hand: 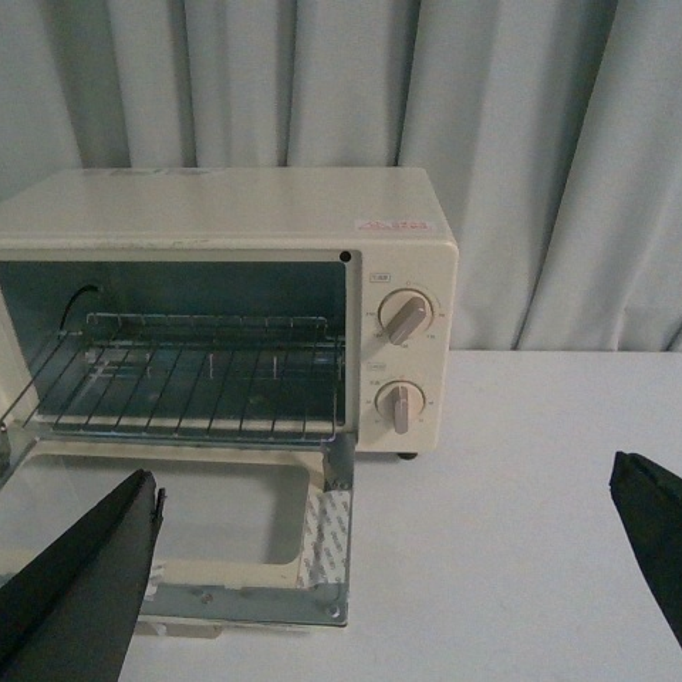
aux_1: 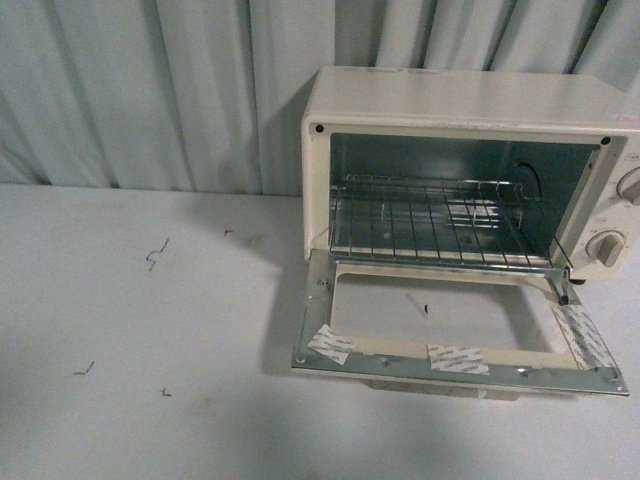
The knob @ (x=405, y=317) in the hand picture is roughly 35 millimeters across.
